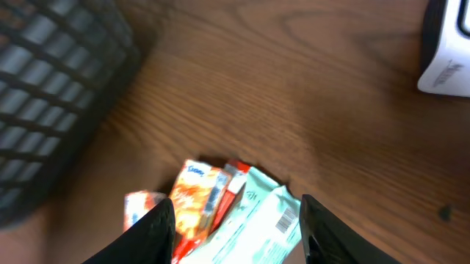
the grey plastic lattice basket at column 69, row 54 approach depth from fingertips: 0.198m
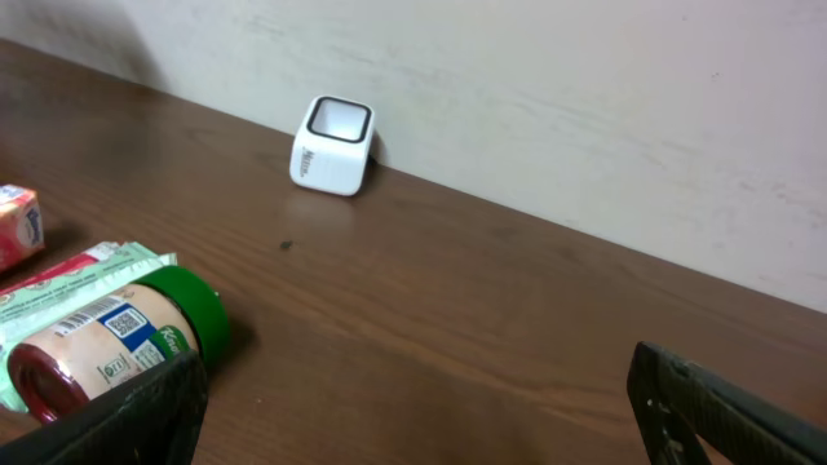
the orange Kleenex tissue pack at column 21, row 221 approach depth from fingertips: 0.193m
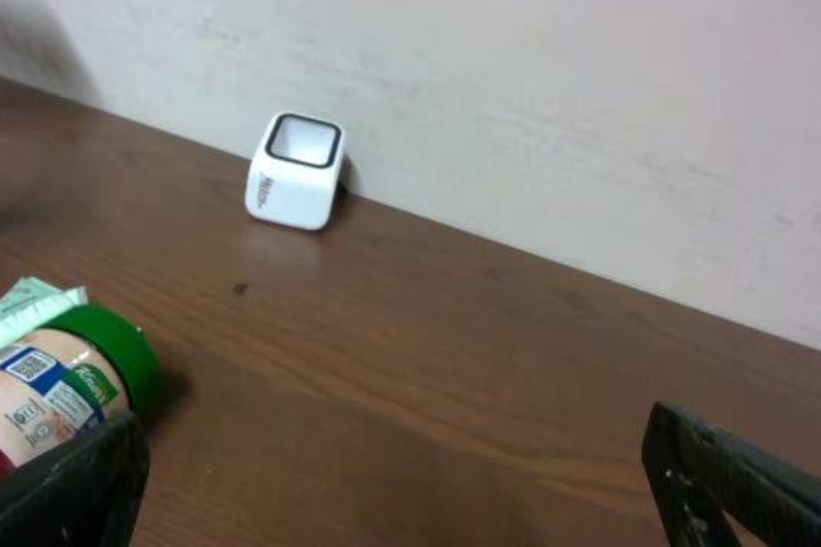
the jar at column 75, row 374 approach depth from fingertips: 0.105m
